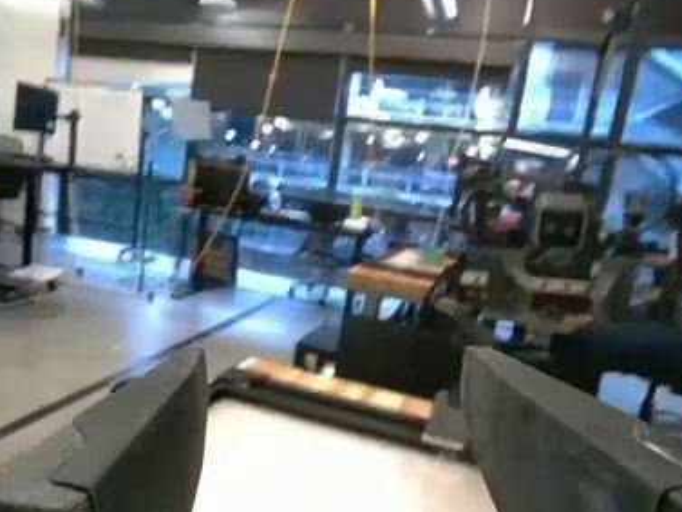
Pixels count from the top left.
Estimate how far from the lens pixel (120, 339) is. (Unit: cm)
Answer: 349.7 centimeters
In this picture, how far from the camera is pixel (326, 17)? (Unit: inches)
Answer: 191.6 inches
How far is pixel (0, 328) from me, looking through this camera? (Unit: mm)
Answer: 3349 millimeters
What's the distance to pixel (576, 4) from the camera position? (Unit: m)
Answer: 4.520 meters
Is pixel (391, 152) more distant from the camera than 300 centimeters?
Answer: yep
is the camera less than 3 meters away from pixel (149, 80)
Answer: nope
